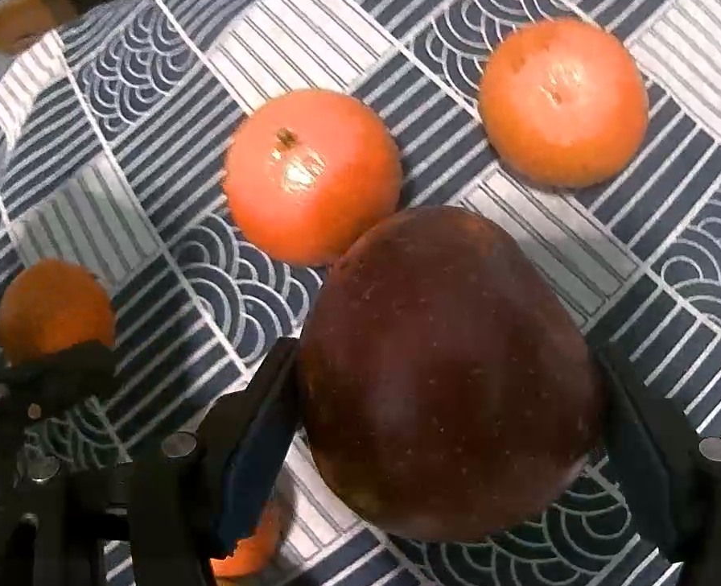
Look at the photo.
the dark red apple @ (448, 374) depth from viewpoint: 86 millimetres
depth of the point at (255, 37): 223 millimetres
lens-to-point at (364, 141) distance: 161 millimetres
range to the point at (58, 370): 133 millimetres
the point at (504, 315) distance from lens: 89 millimetres
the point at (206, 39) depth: 230 millimetres
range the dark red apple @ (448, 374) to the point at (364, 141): 100 millimetres
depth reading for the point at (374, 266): 100 millimetres
